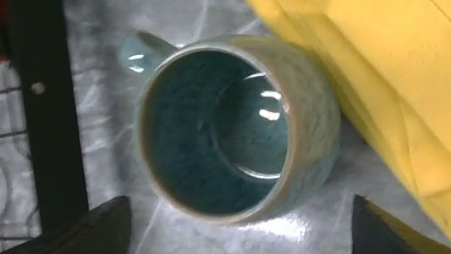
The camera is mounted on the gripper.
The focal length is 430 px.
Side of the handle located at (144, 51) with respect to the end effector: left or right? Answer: The handle located at (144, 51)? left.
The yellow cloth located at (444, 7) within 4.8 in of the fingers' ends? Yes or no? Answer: No
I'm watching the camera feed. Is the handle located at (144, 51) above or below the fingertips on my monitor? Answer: The handle located at (144, 51) appears above the fingertips in the image.
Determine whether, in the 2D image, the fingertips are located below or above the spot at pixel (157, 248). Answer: In the 2D image, the fingertips are above the spot at pixel (157, 248).
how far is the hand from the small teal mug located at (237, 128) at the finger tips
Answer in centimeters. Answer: I estimate 14.2 cm.
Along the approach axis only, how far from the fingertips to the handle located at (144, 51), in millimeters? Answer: Still 120 mm.
